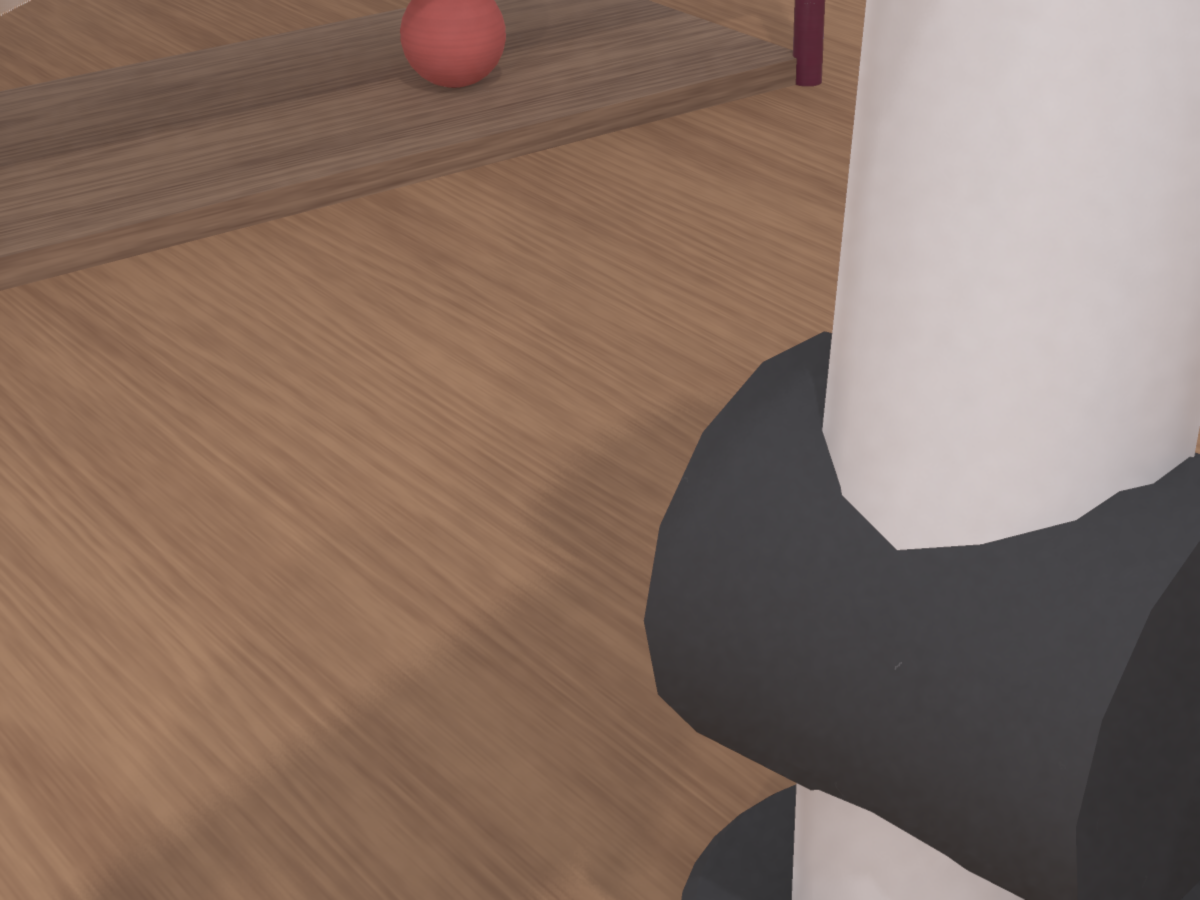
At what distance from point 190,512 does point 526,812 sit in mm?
216

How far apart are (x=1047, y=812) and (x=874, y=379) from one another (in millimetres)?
91

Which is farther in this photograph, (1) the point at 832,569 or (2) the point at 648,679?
(2) the point at 648,679

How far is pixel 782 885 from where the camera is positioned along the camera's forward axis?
510mm

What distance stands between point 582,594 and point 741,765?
0.351 ft

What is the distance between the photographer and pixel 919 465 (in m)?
0.412

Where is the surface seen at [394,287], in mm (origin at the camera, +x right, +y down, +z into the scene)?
(-92, -72, 928)

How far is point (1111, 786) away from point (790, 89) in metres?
0.814

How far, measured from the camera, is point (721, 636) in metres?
0.446

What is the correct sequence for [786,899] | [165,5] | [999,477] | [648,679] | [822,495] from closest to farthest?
[999,477] < [822,495] < [786,899] < [648,679] < [165,5]

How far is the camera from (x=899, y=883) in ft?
1.488

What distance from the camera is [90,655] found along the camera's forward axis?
2.189 ft

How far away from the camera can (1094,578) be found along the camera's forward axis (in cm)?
39.7

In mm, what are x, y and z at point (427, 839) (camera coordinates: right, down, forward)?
(-48, 109, 583)

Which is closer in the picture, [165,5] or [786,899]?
[786,899]

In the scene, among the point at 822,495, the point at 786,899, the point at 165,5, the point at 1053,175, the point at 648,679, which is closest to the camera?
the point at 1053,175

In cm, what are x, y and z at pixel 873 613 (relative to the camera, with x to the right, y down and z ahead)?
(5.5, 3.3, 41.9)

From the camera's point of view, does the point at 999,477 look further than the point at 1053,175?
Yes

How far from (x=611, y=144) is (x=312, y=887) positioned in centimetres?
60.2

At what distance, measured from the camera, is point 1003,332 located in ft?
1.292

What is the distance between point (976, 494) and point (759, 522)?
0.052 m

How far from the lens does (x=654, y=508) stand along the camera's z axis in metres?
0.748

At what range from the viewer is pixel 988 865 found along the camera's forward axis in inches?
16.72
